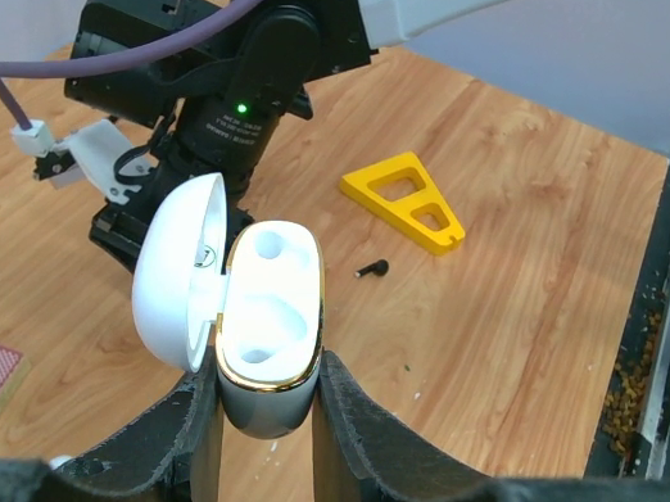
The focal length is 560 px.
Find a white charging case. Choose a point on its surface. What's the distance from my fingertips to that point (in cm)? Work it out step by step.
Where the fingertips would meet: at (270, 359), depth ≈ 14.9 cm
White charging case: at (259, 301), depth ≈ 12.4 cm
Forward = object depth - fingertip depth = 12.4 - 14.9 = -2.5 cm
Right of the fingertips ≈ -0.2 cm
Down from the fingertips ≈ -1.6 cm
Straight-line distance = √(forward² + right² + down²) = √((-2.5)² + (-0.2)² + (-1.6)²) = 3.0 cm
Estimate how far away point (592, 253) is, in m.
0.568
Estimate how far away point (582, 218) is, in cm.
59.7
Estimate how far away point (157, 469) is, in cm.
7.4
